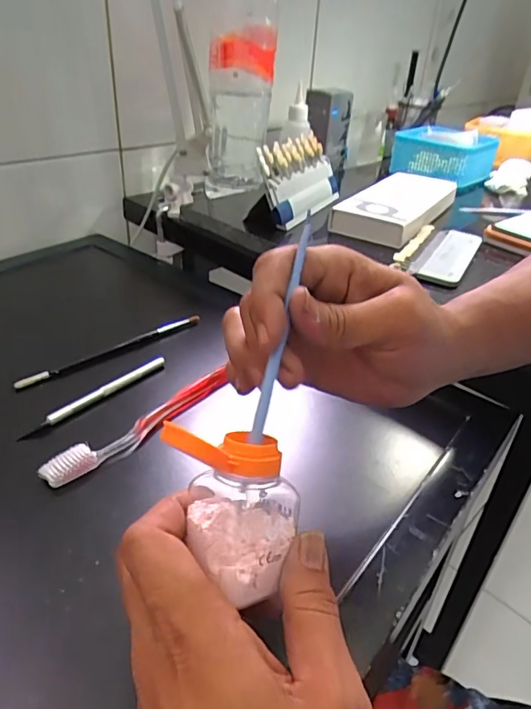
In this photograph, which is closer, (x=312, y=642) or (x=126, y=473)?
(x=312, y=642)

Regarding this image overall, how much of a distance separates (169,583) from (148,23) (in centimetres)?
57.5

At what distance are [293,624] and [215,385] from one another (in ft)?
0.86

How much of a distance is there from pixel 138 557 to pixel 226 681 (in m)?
0.06

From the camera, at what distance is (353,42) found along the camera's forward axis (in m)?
0.96

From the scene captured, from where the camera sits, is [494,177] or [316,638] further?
[494,177]

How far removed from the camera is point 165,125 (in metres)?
0.97

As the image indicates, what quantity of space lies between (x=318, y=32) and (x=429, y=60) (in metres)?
0.39

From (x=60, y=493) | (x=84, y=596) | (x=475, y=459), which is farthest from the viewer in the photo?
(x=475, y=459)

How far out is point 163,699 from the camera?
181 mm

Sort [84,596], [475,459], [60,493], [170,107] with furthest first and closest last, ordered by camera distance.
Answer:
[170,107] > [475,459] > [60,493] > [84,596]

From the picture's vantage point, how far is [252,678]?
17.6 centimetres

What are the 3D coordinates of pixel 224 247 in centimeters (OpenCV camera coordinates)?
(-4.9, -12.8, 60.5)

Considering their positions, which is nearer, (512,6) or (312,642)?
(312,642)

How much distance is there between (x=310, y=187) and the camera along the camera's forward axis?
63.5 centimetres

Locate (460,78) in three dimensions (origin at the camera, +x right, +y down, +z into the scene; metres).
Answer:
(0.423, -0.599, 1.096)

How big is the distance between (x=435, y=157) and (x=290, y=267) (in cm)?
61.4

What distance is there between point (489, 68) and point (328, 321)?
3.909 ft

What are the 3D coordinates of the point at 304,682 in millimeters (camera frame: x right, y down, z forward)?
(14, 122, 187)

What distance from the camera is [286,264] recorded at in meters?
0.25

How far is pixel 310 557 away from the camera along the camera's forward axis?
0.23 m

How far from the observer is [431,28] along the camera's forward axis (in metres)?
1.05

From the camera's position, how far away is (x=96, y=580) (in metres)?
0.30
